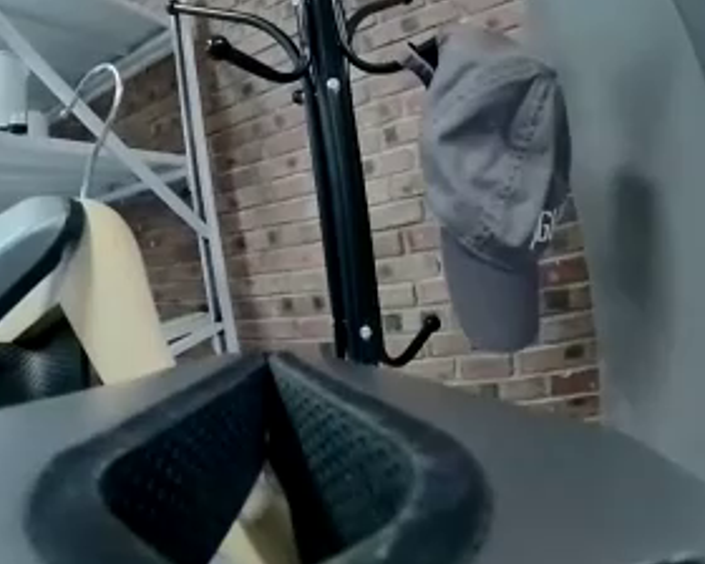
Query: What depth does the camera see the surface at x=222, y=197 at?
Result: 1.003 m
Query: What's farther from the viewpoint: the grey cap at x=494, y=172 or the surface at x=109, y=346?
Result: the grey cap at x=494, y=172
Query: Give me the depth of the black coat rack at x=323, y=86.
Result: 0.341 m
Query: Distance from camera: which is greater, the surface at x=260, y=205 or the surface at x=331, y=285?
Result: the surface at x=260, y=205
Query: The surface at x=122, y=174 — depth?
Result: 0.883 m
